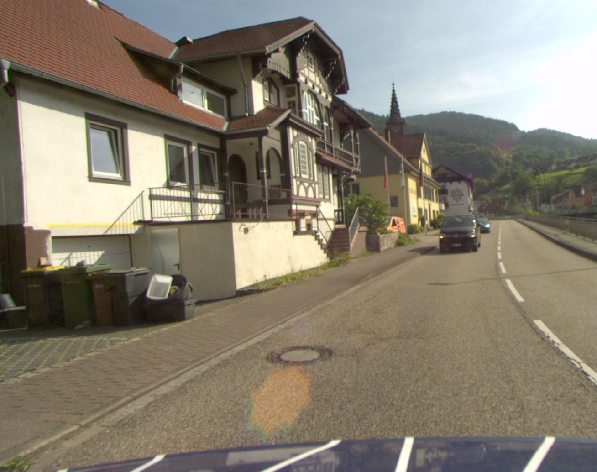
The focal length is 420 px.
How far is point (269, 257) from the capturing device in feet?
40.7

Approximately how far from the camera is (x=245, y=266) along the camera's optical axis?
11423 mm

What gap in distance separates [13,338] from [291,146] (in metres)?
9.78

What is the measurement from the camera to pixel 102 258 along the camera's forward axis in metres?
11.7

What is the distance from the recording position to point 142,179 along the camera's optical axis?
484 inches

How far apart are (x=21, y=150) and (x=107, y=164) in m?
2.34

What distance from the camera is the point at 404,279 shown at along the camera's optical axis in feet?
39.7

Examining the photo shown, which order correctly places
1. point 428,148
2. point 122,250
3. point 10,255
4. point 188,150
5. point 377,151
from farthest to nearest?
1. point 428,148
2. point 377,151
3. point 188,150
4. point 122,250
5. point 10,255

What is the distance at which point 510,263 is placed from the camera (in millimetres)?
15229

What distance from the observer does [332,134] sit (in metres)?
21.0

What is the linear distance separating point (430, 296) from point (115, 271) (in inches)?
311

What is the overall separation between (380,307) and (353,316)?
2.77ft

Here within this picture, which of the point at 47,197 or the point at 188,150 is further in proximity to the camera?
the point at 188,150

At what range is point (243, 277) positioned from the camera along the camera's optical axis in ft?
37.1

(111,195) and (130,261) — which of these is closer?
(111,195)

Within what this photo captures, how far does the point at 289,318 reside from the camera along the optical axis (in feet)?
25.7

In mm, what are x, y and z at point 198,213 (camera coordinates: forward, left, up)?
(14028, 2830, 707)

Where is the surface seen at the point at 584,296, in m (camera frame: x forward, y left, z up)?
(8.27, -6.54, -1.43)

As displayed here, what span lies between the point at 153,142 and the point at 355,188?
130ft

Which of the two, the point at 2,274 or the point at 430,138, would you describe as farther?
the point at 430,138

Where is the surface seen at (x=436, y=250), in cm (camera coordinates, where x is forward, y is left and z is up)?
(2265, -791, -86)

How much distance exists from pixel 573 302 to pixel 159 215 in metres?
10.8

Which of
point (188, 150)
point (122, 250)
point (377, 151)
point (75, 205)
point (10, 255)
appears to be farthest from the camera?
point (377, 151)
